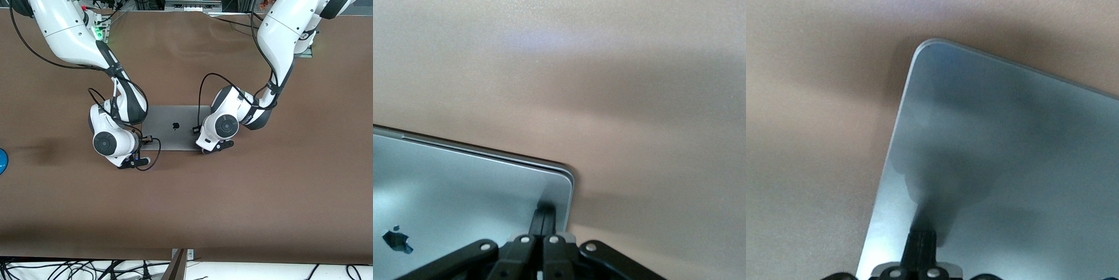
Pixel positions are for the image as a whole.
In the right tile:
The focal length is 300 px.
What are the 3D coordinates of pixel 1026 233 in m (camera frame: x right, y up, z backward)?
(0.052, -0.051, -0.162)

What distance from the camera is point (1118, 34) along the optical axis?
11.8 cm

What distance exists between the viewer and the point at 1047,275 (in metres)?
0.178

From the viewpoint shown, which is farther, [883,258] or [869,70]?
[883,258]

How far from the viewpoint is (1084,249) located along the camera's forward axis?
169 millimetres

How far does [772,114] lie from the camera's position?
136mm

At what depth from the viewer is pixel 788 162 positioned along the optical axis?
14.8cm

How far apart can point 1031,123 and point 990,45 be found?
39 millimetres

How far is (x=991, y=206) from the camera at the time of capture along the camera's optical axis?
0.504ft

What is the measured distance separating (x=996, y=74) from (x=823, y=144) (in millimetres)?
86

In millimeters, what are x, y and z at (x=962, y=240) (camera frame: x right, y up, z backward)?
(17, -56, -165)

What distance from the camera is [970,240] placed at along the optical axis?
164 mm

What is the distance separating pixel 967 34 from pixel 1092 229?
0.125 metres

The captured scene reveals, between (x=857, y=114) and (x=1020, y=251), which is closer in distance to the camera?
(x=857, y=114)

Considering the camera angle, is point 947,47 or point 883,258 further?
point 883,258

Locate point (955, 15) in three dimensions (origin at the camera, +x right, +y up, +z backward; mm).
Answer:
(9, 48, -115)

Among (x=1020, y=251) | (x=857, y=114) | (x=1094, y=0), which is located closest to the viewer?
(x=1094, y=0)

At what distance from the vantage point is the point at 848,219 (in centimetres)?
16.5

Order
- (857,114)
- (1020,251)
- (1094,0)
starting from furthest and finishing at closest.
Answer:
(1020,251) → (857,114) → (1094,0)

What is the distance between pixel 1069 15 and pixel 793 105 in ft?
0.399

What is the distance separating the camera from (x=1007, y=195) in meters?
0.150

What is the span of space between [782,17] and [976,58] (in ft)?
0.254

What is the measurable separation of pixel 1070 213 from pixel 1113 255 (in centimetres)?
4.6
